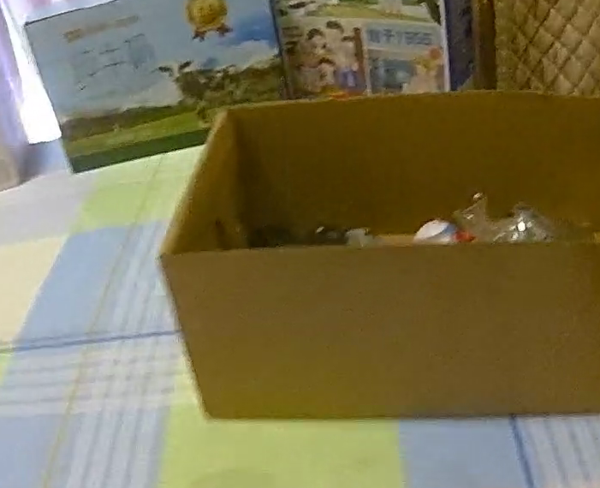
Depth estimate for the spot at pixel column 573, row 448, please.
about 344 millimeters
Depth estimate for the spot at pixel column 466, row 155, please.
about 505 millimeters
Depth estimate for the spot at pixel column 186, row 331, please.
about 356 millimeters
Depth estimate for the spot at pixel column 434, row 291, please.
about 322 millimeters
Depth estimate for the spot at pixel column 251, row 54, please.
about 709 millimeters
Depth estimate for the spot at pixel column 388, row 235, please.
about 550 millimeters
